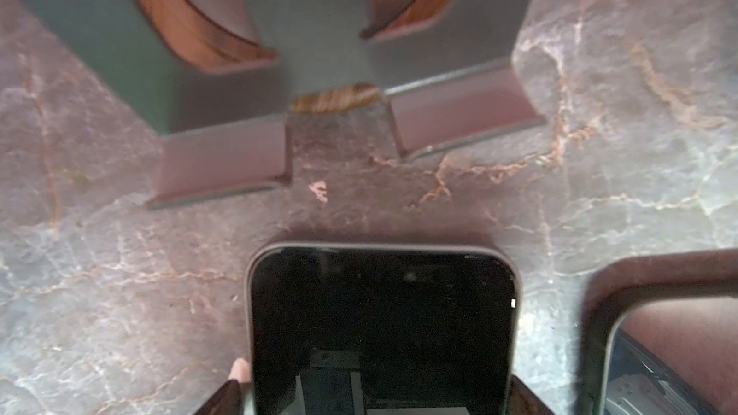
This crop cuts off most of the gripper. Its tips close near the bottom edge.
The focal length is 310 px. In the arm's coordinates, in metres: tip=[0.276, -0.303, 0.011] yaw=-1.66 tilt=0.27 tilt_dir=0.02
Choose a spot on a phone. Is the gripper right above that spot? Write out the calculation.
Phone: at (384, 326)
Spot straight below the gripper: (367, 397)
Offset right in the image: about 0.004 m
Offset up in the image: about 0.023 m
Image right, in the arm's axes = (cos(yaw), sin(yaw)) = (cos(-1.66), sin(-1.66)) = (-0.089, -0.996)
Image up, in the arm's axes = (-sin(yaw), cos(yaw)) = (0.996, -0.089)
Move = offset right * image right + offset up * image up = 0.004 * (-0.089, -0.996) + 0.023 * (0.996, -0.089) = (0.023, -0.006) m
Target = tip + move = (0.276, -0.303) + (0.023, -0.006) = (0.299, -0.309) m
Distance to move = sqrt(0.023^2 + (-0.006)^2) = 0.024 m
Lined up (within 0.02 m)? 0.024 >= 0.02, so no
